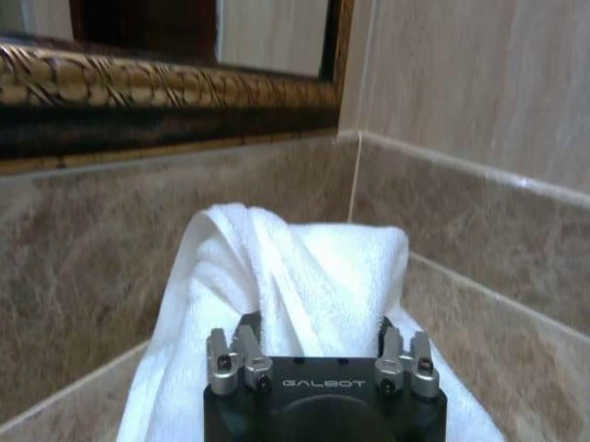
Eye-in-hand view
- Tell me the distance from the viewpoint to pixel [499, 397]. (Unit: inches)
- 9.1 inches.
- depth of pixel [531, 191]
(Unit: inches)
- 12.7 inches.
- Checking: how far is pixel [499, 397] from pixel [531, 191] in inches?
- 7.2 inches.
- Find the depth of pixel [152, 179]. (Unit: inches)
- 8.9 inches.
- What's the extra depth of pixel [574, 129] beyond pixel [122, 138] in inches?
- 4.2 inches.
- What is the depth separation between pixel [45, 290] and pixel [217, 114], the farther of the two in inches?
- 2.5 inches.
